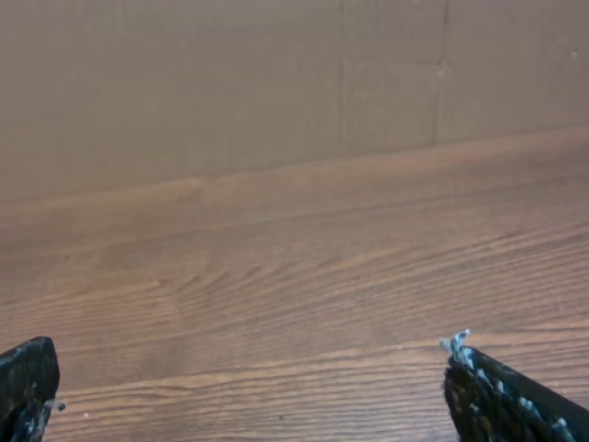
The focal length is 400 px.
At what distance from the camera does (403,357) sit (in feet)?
0.974

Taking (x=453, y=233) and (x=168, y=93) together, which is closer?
(x=453, y=233)

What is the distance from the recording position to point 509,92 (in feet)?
2.063

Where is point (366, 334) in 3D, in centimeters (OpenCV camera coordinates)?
(5.5, 8.9, 31.7)

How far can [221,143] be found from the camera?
0.596 metres

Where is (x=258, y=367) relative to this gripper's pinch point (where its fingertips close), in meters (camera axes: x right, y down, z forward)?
(-0.018, 0.075, 0.200)

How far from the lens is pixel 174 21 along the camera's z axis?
50.8cm

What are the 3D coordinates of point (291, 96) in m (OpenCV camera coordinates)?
(-0.006, -0.180, 0.579)

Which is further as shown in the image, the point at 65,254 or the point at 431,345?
the point at 65,254

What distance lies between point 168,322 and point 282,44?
0.397 m

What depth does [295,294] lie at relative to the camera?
36.3cm

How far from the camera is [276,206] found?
50.6 cm

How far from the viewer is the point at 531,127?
0.662 meters

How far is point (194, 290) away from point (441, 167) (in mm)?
380

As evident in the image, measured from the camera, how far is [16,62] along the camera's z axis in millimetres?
498

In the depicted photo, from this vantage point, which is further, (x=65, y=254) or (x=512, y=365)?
(x=65, y=254)

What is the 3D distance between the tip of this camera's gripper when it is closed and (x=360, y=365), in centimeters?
21.8

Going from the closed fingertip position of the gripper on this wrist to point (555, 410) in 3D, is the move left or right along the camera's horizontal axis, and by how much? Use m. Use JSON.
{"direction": "right", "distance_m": 0.052}

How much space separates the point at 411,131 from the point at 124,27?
1.440ft

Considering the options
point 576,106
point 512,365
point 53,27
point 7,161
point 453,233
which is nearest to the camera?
point 512,365

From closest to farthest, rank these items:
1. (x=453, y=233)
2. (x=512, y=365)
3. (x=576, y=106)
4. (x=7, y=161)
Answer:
(x=512, y=365)
(x=453, y=233)
(x=7, y=161)
(x=576, y=106)

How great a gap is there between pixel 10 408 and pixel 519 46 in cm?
70.4

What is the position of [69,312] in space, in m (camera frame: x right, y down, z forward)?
(-0.214, 0.087, 0.358)

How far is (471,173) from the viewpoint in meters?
0.545

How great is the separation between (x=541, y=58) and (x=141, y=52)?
0.571 metres

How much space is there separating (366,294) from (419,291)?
4.5cm

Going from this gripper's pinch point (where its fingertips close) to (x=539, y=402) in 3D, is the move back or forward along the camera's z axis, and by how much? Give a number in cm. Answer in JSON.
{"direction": "back", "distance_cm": 2.4}
